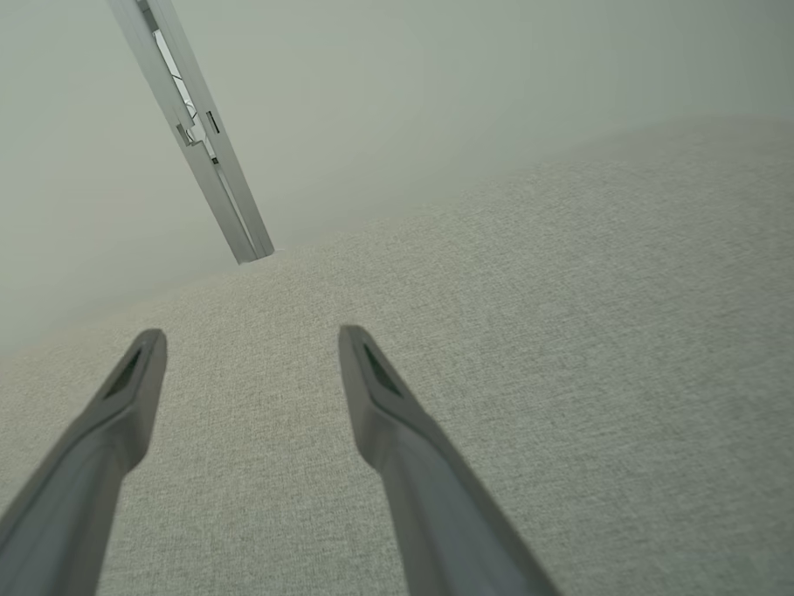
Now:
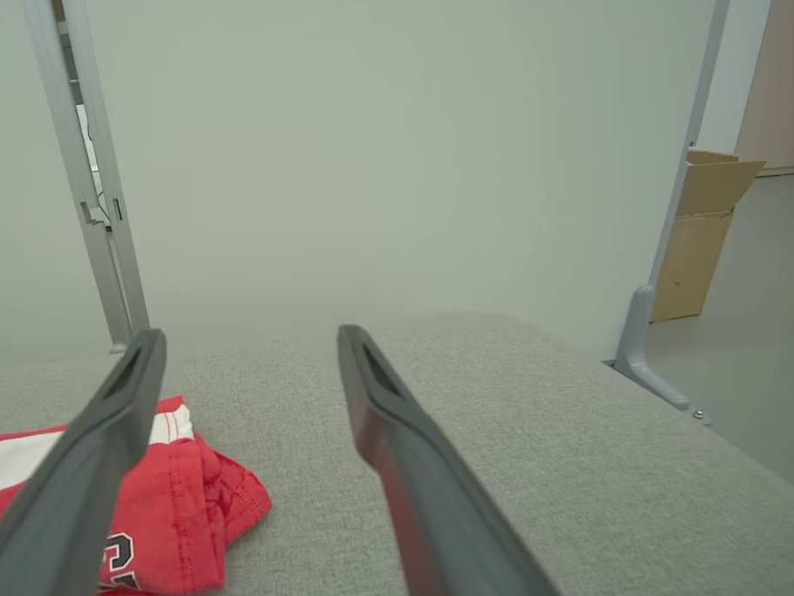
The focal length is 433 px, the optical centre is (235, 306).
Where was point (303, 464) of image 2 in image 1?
[490, 312]
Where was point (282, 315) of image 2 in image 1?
[409, 190]
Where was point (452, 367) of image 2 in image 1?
[655, 177]
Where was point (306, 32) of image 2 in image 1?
out of view
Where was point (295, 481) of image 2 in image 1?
[486, 329]
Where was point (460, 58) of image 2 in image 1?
out of view
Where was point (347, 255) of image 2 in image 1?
[477, 99]
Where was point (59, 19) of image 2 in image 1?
out of view
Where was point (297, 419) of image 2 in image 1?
[469, 271]
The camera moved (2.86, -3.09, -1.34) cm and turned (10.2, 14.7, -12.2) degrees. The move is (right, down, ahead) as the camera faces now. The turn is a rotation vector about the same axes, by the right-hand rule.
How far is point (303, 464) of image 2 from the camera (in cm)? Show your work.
Same point in image 1: (490, 312)
Lens distortion: small
With the camera's turn undone = (490, 312) rotated by (-10.2, -14.7, 12.2) degrees = (349, 424)
Parallax in x = 349 − 303 = 46 px
Pixels from centre = 349 − 235 = 114 px
Depth = (focal length × move right − pixels from centre × move ahead) / parallax = (433 × 2.86 − 114 × (-1.34)) / 46 = (1238.38 − (-152.76)) / 46 = 1391.14 / 46 = 30.2 cm
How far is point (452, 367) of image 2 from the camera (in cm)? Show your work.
Same point in image 1: (655, 177)
Lens distortion: too large to triangulate
Depth by eye ≈ 39.5 cm
